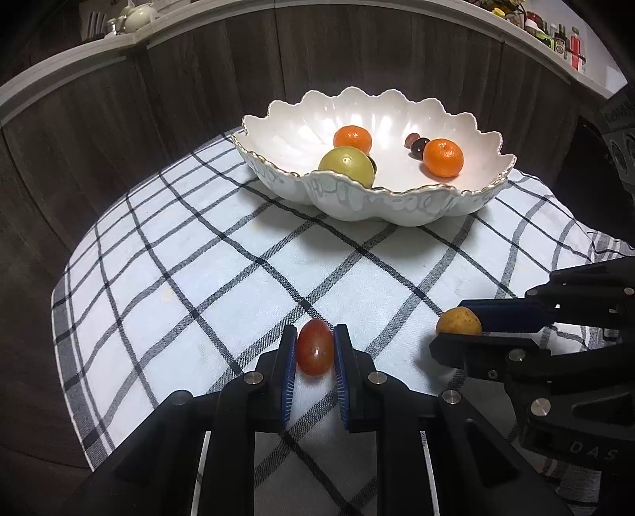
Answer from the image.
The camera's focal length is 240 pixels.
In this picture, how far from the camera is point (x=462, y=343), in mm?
Looks like 89 mm.
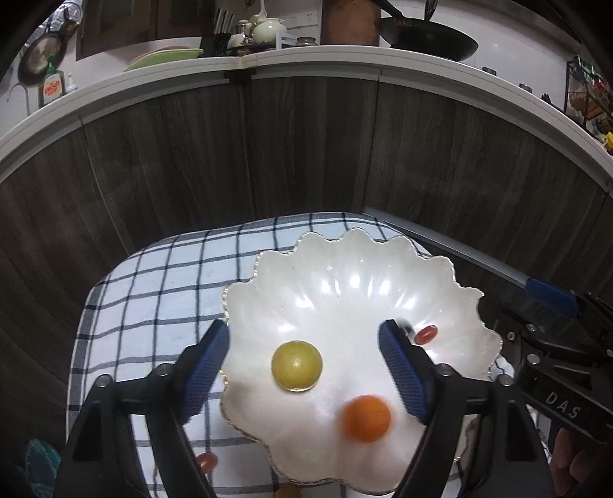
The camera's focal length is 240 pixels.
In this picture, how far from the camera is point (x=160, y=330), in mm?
Looks like 252 mm.
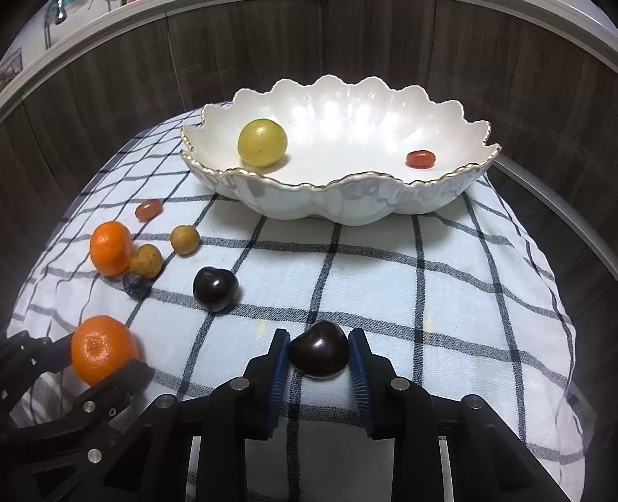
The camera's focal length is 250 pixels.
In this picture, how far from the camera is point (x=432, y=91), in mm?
Looks like 439 mm.
